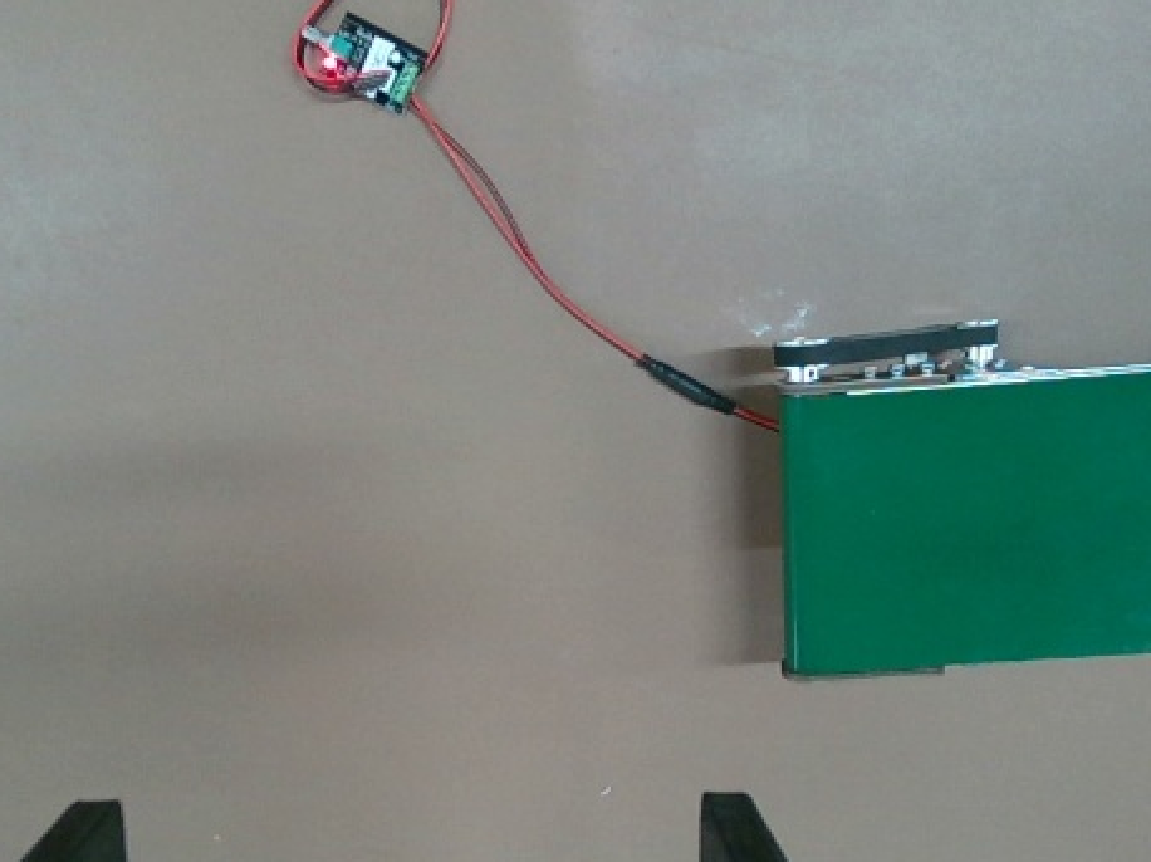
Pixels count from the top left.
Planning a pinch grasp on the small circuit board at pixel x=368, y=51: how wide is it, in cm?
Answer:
The small circuit board at pixel x=368, y=51: about 4 cm.
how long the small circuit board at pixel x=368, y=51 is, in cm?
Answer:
Best guess, 5 cm.
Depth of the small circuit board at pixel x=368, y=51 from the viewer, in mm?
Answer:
Maybe 513 mm.
